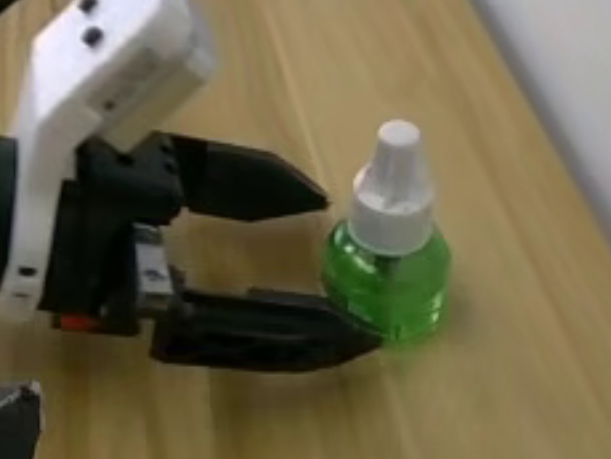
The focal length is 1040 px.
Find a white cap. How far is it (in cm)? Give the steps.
Location: (389, 221)
Opposite edges: (390, 123), (390, 256)
Span in the image = 256 - 123 = 133 px
Real span ≈ 4.5 cm
Distance = focal length × real span / span in the image = 1040 × 4.5 / 133 = 35.2 cm
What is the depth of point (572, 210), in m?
0.444
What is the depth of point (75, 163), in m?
0.311
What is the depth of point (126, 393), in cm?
35.1
